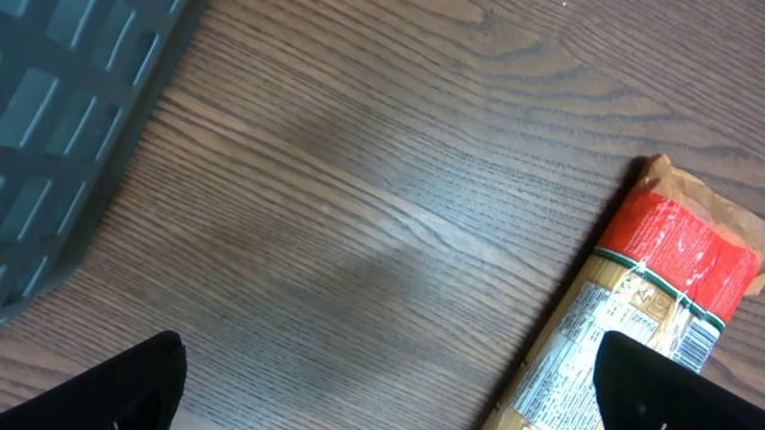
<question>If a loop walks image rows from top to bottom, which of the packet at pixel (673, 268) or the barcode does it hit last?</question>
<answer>the barcode</answer>
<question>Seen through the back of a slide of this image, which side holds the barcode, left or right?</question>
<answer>left</answer>
